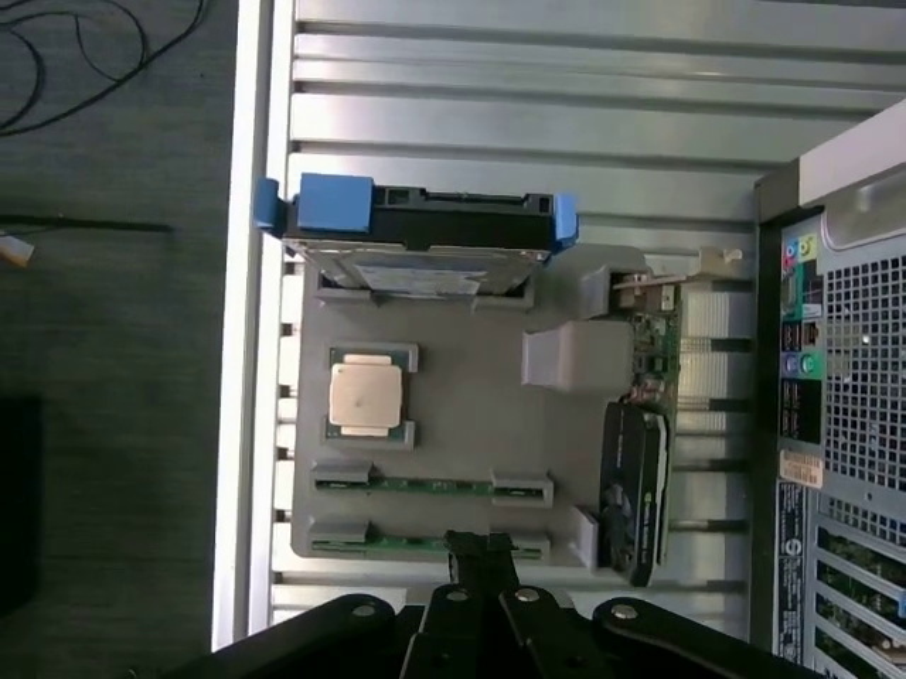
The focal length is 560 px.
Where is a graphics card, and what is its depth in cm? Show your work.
Pixel: (637, 488)
Edge pixels: (627, 578), (637, 406)
Apparent size = √((637 − 627)² + (578 − 406)²) = 172 px
Physical size ≈ 9.1 cm
Distance = focal length × physical size ÷ apparent size = 560 × 9.1 ÷ 172 = 29.6 cm
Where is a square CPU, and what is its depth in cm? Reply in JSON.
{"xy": [365, 396], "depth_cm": 33.8}
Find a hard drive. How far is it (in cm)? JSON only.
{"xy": [416, 234], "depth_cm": 20.7}
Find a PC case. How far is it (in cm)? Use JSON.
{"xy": [850, 425], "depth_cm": 28.9}
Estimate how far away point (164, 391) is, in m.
1.193
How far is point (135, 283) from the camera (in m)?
1.201
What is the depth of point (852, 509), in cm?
30.8
